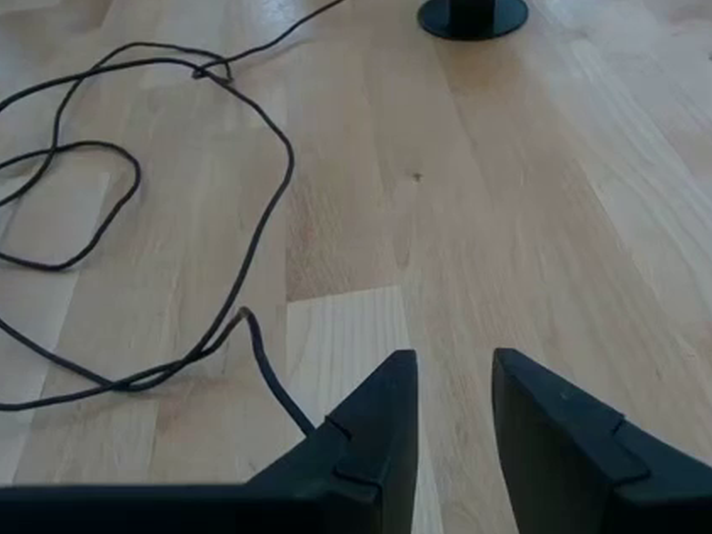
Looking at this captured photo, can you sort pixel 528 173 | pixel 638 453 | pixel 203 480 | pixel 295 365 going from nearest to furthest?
1. pixel 638 453
2. pixel 203 480
3. pixel 295 365
4. pixel 528 173

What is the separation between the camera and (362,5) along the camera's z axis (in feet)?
1.189

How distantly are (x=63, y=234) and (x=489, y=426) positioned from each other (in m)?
0.201

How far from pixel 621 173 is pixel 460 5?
158 millimetres

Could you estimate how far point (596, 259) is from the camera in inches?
7.89

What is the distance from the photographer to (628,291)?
189 mm

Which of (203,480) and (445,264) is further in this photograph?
(445,264)

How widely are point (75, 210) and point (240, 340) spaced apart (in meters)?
0.119

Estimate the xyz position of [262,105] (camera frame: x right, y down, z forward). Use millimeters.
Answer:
(-49, -86, 300)

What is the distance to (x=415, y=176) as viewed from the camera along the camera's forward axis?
0.245m

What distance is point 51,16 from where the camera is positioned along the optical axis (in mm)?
415

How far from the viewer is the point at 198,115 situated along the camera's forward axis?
0.990 ft

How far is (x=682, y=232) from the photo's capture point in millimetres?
203

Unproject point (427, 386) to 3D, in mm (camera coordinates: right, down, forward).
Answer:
(24, 39, 177)

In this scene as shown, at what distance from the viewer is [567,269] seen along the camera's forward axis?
0.199 m

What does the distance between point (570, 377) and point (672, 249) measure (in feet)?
0.234

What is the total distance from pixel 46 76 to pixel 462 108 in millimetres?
258

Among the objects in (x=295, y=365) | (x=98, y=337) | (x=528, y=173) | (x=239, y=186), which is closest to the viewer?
(x=295, y=365)

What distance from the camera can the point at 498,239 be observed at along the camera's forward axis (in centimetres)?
21.4

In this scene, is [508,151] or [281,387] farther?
[508,151]

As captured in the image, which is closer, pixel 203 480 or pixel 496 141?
pixel 203 480

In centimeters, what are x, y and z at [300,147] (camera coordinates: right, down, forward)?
(-2.6, -5.8, 27.0)

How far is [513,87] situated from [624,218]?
10.5 cm
